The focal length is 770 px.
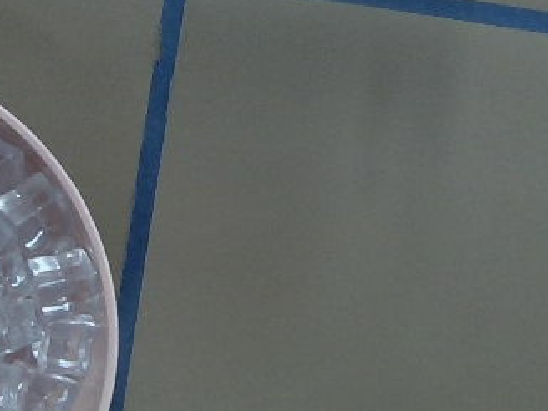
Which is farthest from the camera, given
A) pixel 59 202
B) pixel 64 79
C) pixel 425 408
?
pixel 425 408

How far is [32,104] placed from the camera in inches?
13.91

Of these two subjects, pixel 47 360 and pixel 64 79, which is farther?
pixel 64 79

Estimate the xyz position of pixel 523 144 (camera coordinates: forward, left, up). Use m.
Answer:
(0.381, -0.117, 0.029)

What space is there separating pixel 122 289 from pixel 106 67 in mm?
105

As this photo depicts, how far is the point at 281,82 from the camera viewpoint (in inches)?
14.43

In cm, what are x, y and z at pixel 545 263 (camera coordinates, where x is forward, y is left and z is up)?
(38.4, -12.8, -2.7)

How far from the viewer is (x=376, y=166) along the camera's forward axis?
37.3cm

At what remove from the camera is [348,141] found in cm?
37.1

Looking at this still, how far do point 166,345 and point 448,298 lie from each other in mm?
136

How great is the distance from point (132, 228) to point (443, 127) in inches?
6.08

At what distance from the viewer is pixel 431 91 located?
14.75 inches

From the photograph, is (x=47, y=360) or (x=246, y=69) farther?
(x=246, y=69)

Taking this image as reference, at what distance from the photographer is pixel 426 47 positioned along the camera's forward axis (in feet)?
1.23

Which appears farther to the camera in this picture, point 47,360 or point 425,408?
point 425,408

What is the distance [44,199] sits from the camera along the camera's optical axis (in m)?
0.30

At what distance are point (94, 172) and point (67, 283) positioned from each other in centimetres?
7.1

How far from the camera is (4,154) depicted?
11.86 inches

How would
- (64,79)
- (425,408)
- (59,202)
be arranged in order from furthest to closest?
(425,408) → (64,79) → (59,202)

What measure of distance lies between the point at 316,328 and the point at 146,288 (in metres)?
0.08

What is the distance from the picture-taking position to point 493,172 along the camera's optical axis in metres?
0.38

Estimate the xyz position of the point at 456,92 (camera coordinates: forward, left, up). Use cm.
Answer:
(37.6, -8.6, 5.3)

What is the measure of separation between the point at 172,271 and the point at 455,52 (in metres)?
0.17
